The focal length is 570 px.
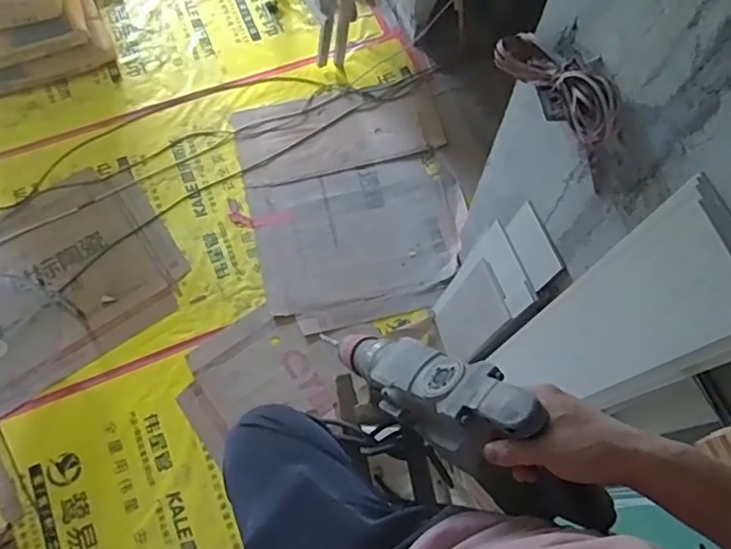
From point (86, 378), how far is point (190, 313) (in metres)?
0.451

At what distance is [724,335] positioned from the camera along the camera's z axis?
99.7 centimetres

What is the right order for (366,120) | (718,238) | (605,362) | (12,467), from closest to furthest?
(718,238) → (605,362) → (12,467) → (366,120)

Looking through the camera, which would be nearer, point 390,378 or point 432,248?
point 390,378

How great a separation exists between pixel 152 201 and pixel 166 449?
1031 millimetres

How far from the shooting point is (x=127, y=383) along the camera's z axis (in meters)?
2.206

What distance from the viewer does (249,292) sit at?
2.342 meters

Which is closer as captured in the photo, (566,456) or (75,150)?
(566,456)

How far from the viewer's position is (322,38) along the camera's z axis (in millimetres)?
2547

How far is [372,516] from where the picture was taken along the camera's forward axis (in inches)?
23.98

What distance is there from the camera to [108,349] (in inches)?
88.75

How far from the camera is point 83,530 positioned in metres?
1.995

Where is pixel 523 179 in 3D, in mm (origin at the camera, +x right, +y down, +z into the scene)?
(428, -252, 1543)

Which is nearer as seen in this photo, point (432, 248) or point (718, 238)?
point (718, 238)

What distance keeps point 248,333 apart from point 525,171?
4.136 feet

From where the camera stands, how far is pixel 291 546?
0.591 metres

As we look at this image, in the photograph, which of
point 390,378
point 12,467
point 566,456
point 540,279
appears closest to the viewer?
point 566,456

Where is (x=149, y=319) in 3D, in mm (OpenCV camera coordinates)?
(-855, 185, 2298)

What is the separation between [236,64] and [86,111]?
0.692 meters

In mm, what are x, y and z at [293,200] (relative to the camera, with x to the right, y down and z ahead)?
(-305, -308, 2471)

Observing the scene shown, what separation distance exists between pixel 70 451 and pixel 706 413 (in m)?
2.040

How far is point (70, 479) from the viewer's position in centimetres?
205.1

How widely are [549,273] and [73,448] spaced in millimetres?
1774
